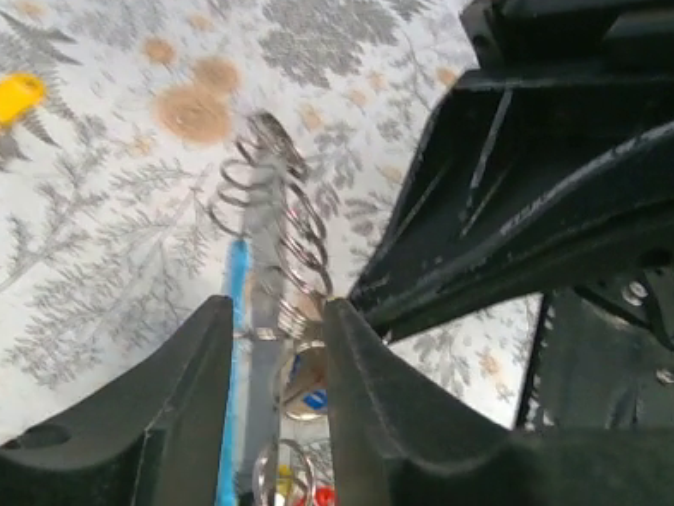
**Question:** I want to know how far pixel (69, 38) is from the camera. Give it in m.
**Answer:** The depth is 0.381 meters.

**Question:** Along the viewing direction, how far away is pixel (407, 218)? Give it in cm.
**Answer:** About 19.5 centimeters.

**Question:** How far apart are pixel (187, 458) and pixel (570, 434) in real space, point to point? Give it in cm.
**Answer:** Just about 6.2 centimeters.

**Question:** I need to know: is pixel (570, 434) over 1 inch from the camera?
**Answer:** Yes.

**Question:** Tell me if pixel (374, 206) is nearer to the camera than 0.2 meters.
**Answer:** No.

